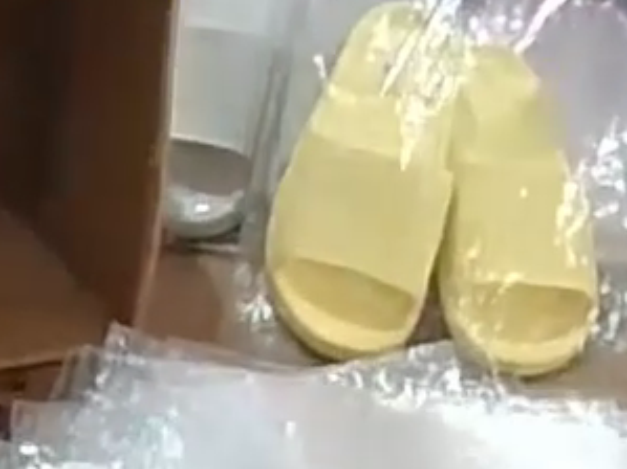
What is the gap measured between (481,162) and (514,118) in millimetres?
44

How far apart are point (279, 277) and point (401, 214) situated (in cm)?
8.3

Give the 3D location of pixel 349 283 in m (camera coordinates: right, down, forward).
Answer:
(0.022, 0.030, 0.806)

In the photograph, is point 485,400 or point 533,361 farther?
point 533,361

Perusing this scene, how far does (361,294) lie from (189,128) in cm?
18.7

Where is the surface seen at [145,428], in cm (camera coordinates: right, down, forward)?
(-7.9, 9.1, 62.7)

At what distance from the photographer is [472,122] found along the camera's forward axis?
2.946 ft

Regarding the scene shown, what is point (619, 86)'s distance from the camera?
0.91 metres

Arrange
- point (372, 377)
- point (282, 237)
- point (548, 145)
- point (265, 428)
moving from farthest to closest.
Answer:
point (548, 145) > point (282, 237) > point (372, 377) > point (265, 428)

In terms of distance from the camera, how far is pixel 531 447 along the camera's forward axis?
66.6 cm

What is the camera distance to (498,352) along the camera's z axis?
2.552 feet

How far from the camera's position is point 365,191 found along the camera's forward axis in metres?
0.80

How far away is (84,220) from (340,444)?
0.27 meters

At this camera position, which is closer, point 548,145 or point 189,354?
point 189,354

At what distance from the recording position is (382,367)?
2.466 ft

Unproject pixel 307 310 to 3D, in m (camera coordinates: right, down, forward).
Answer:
(-0.004, 0.046, 0.804)

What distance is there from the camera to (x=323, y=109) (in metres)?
0.83

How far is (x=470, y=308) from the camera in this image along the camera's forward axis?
2.621 feet

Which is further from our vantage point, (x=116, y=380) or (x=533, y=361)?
(x=533, y=361)

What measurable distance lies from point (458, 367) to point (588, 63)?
0.932 feet

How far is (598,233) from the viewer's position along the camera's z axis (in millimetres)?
866

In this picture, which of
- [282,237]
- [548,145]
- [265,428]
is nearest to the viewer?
[265,428]

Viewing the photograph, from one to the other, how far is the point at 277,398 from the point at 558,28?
1.377 ft
